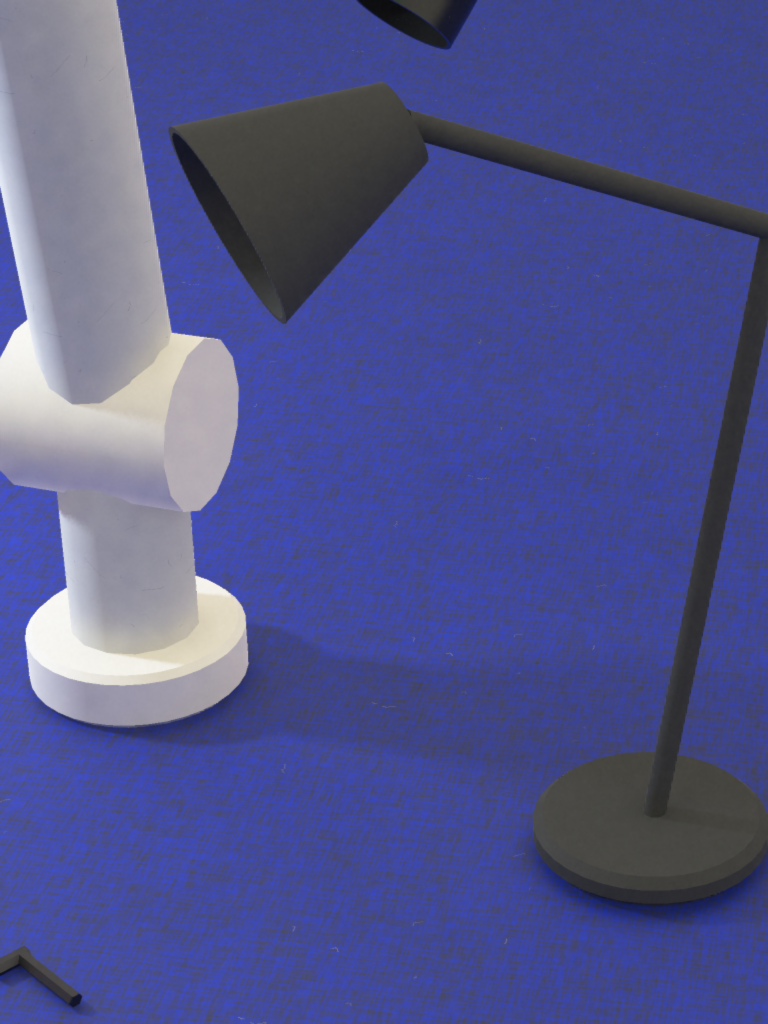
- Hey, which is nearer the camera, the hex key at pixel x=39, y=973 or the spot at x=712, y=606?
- The hex key at pixel x=39, y=973.
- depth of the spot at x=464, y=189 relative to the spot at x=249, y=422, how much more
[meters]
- 0.4 m.
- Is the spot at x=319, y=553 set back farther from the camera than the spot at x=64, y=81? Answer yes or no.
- Yes.
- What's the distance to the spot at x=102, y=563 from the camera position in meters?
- 1.5 m.
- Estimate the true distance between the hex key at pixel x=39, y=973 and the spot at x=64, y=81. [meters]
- 0.4 m.
